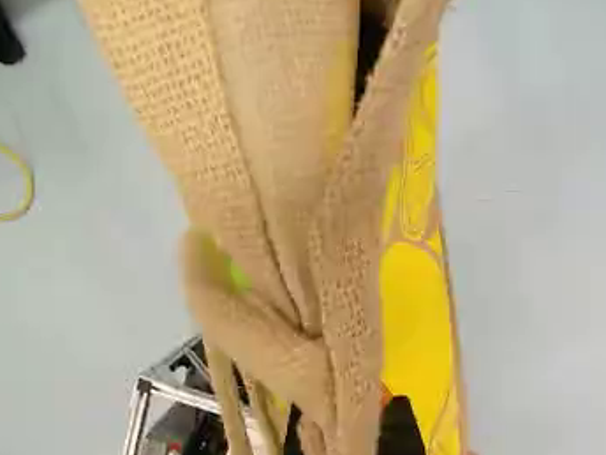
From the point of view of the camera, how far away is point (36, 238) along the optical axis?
49.17 inches

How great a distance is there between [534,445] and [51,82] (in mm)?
1627

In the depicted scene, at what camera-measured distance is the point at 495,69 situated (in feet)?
3.43

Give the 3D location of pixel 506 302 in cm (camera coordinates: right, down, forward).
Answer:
(54.9, 19.8, 106.4)

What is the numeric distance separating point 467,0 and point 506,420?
108.5 cm

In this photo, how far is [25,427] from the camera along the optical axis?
4.284ft

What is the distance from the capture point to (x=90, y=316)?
1.24m

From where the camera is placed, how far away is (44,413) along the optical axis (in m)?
1.29

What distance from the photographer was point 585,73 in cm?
101.8

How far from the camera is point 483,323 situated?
107.6 centimetres

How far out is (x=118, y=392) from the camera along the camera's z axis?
1.25 metres

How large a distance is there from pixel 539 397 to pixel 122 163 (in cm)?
130.2

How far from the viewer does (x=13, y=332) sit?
1.28 metres

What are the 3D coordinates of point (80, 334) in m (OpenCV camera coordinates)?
(-0.637, 0.313, 1.253)

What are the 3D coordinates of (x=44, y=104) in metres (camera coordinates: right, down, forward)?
(-0.640, -0.293, 1.215)

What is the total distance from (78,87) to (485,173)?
103.8 centimetres

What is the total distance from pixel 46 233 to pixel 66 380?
1.410ft
